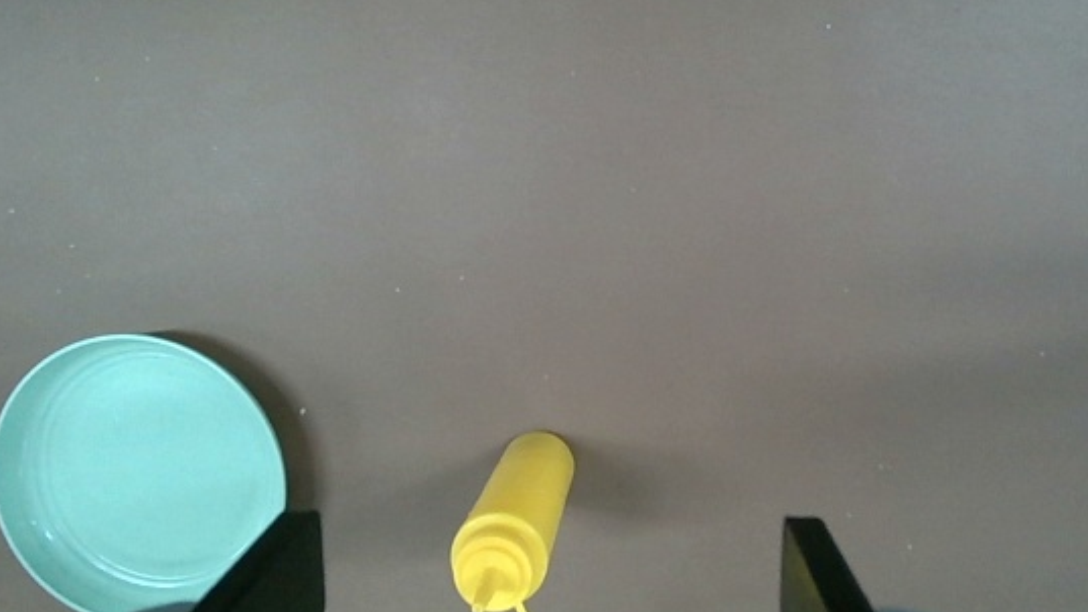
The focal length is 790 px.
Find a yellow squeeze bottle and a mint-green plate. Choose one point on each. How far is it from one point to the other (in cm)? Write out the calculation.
Yellow squeeze bottle: at (505, 540), depth ≈ 36.8 cm
Mint-green plate: at (134, 463), depth ≈ 52.3 cm
Gap across the image ≈ 27.1 cm
Depth gap = 52.3 - 36.8 = 15.5 cm
Total distance = √(gap across the image² + depth gap²) = √(27.1² + 15.5²) = 31.2 cm
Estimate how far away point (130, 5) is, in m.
0.503
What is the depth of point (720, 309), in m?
0.499
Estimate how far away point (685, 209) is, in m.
0.494
